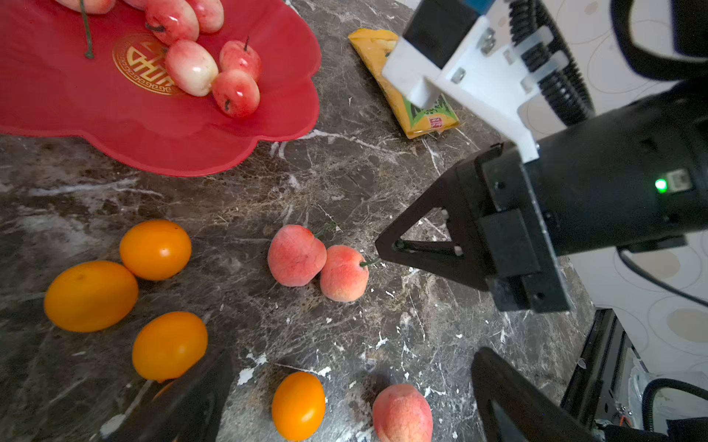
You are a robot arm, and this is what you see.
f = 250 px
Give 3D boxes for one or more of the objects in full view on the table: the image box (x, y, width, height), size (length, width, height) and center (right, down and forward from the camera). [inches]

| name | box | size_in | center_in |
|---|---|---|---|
| pink peach | [267, 225, 60, 62] | [1.5, 1.3, 1.5] | [-1.9, 1.1, 7.2] |
| pink peach | [165, 40, 54, 57] | [1.2, 1.0, 1.5] | [-5.1, -4.2, 7.7] |
| pink peach | [212, 70, 48, 48] | [1.3, 1.0, 1.4] | [-4.0, -3.7, 8.3] |

